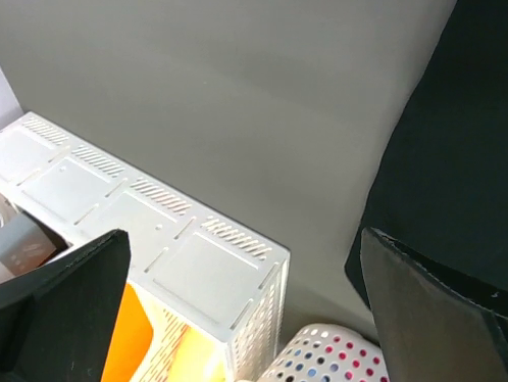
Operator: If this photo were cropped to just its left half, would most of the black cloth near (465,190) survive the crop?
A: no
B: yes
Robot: A
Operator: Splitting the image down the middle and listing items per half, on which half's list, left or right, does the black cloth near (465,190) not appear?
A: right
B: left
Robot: B
